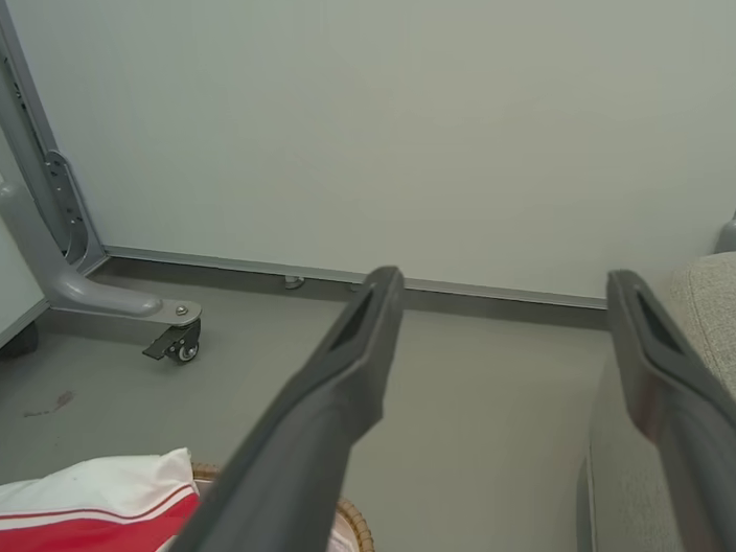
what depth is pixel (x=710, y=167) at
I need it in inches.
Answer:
22.5 in
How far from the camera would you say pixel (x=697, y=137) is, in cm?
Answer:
55.6 cm
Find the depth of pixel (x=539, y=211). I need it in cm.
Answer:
67.6 cm
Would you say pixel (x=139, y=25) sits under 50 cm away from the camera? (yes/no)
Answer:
no
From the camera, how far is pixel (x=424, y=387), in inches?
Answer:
28.7 in
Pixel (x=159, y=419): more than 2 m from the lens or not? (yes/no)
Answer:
no
